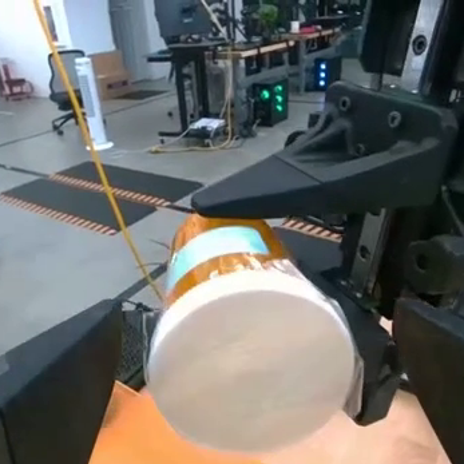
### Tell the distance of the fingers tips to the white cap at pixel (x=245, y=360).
1.9 centimeters.

